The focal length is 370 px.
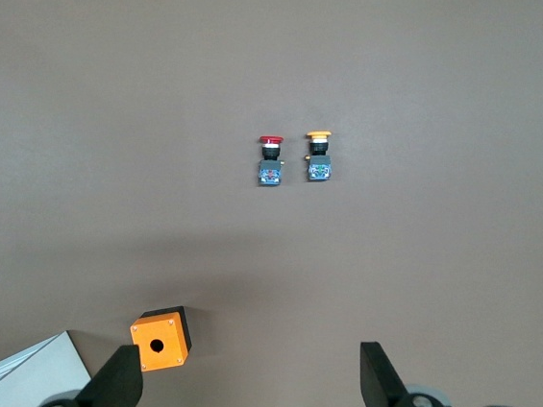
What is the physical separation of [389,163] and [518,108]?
22.8cm

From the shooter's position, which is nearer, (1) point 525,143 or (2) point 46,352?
(2) point 46,352

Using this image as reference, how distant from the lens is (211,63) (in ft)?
1.996

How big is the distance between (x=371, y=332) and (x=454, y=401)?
20.0 centimetres

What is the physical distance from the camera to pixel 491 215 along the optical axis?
0.620 meters

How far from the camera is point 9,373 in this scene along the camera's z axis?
0.485 m

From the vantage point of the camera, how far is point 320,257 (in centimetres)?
63.0

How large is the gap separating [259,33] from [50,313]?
595mm

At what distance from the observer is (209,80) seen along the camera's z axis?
0.611 metres

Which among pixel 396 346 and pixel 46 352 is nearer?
pixel 46 352

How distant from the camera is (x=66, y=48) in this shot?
61.0cm

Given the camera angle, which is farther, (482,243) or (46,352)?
(482,243)

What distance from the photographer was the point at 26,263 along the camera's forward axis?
0.637 m

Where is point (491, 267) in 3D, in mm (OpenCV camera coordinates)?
(377, 110, 626)

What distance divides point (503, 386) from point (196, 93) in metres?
0.736

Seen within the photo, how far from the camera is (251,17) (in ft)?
1.974

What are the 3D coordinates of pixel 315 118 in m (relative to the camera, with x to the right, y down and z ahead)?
(0.072, -0.139, 0.613)

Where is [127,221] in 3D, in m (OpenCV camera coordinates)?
(-0.244, 0.030, 0.630)

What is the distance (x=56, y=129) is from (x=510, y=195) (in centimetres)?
76.8

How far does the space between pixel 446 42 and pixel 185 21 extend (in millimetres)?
422

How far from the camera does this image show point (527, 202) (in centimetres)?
61.7
